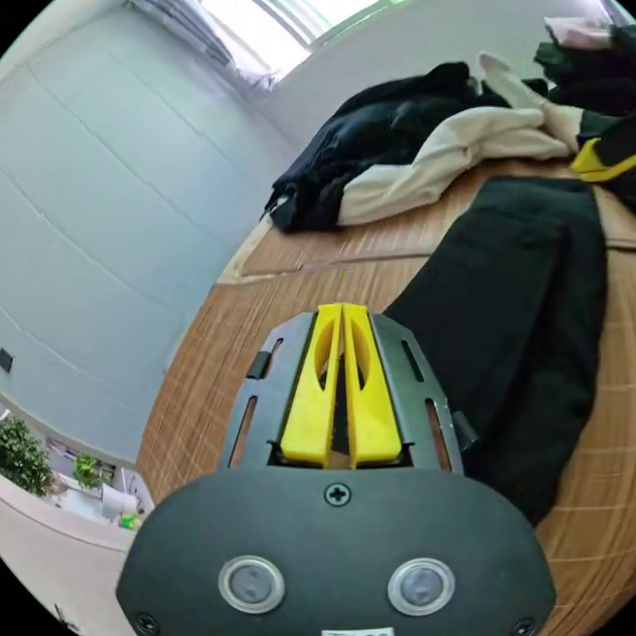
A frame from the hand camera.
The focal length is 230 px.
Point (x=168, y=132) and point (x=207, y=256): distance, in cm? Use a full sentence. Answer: The distance from point (x=168, y=132) to point (x=207, y=256) is 106.0 cm.
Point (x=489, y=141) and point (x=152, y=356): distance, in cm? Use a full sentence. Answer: The distance from point (x=489, y=141) to point (x=152, y=356) is 191.7 cm.
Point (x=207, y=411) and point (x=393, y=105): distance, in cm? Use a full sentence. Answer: The distance from point (x=207, y=411) to point (x=393, y=105) is 113.4 cm.
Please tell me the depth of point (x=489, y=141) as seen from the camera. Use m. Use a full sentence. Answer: Along the camera's viewing axis, point (x=489, y=141) is 0.352 m out.
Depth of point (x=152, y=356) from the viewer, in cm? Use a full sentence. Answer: The z-distance from the camera to point (x=152, y=356) is 135.1 cm.
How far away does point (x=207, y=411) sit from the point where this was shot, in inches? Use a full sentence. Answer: The camera is separated from point (x=207, y=411) by 23.0 in.
